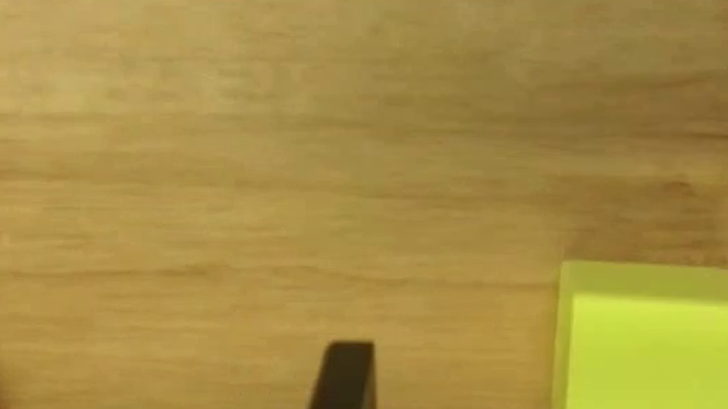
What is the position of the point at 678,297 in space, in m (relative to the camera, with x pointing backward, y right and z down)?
(-0.167, 0.053, 0.016)

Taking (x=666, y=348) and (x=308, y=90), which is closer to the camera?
(x=666, y=348)

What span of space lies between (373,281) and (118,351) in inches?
2.09

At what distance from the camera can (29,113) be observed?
0.686 feet

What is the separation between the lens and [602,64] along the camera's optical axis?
0.198 m

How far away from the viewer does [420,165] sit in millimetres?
201

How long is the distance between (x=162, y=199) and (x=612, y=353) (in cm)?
9.4

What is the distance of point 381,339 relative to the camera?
7.93 inches

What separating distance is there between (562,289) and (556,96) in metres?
0.039

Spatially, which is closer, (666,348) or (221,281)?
(666,348)

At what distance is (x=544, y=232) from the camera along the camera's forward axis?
199 mm

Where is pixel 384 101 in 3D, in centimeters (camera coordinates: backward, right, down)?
(-20.2, 0.4, -2.0)

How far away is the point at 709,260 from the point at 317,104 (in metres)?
0.084

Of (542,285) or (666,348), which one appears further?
(542,285)

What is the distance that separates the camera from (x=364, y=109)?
203 millimetres

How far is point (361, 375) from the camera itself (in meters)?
0.139

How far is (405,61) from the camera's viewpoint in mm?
202

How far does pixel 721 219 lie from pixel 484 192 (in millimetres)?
47

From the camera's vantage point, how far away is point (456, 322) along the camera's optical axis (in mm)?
200

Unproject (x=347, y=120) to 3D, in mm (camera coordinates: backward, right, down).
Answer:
(-203, -3, -16)
